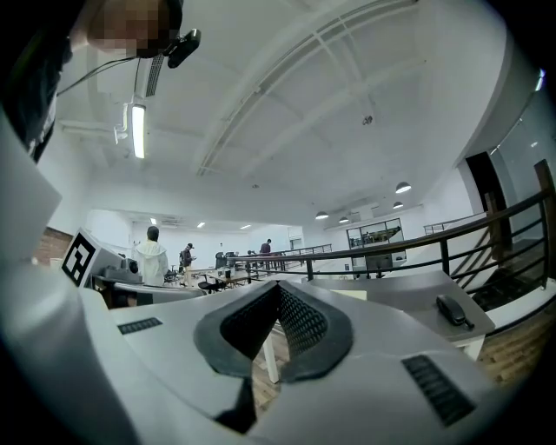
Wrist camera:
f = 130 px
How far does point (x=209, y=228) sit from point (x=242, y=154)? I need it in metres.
3.499 metres
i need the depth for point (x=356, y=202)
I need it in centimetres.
587.5 centimetres
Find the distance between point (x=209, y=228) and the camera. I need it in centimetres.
525.2 centimetres
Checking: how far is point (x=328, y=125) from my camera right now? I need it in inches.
101.1 inches
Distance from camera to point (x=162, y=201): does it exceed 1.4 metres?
yep
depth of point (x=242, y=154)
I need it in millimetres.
3294 millimetres
